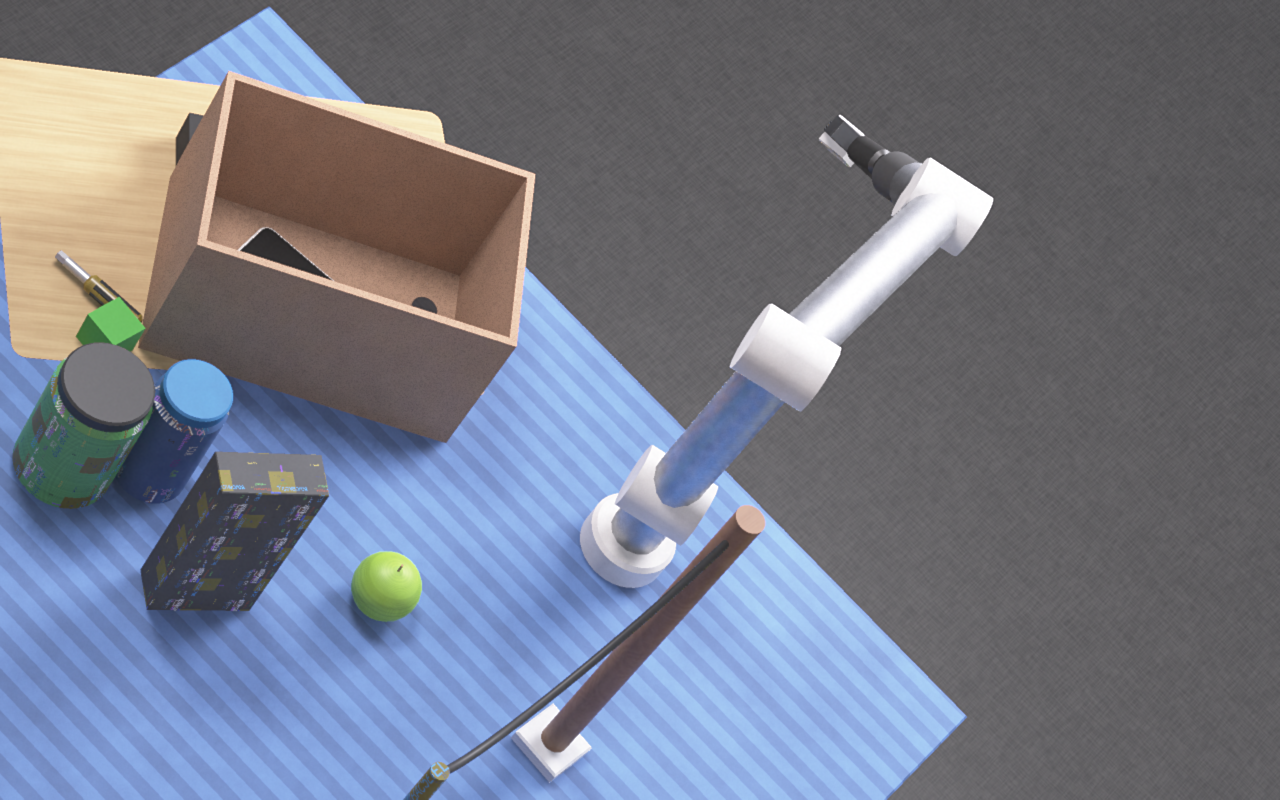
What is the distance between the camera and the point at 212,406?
2.941 meters

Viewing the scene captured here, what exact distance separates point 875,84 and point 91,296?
6.408ft

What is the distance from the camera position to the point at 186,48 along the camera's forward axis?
14.307ft

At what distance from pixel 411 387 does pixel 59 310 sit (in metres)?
0.323

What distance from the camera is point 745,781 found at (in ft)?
10.333

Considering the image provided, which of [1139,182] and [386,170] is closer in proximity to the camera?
[386,170]

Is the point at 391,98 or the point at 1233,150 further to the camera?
the point at 1233,150

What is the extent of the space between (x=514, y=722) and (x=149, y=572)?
0.418 metres

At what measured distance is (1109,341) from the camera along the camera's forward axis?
4.780 m

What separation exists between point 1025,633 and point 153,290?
5.422ft

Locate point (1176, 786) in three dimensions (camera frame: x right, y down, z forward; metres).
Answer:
(0.683, 0.492, 4.407)

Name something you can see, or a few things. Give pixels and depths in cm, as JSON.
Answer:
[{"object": "screwdriver", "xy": [94, 284], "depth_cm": 311.4}]

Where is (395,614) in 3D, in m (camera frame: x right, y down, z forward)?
(-0.215, 0.189, 3.043)

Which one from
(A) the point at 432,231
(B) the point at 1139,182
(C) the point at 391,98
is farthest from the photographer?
(B) the point at 1139,182

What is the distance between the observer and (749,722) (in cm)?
318.7

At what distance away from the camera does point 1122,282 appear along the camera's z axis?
4853 millimetres

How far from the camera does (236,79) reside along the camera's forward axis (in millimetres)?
3107

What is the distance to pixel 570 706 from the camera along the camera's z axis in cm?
301.3
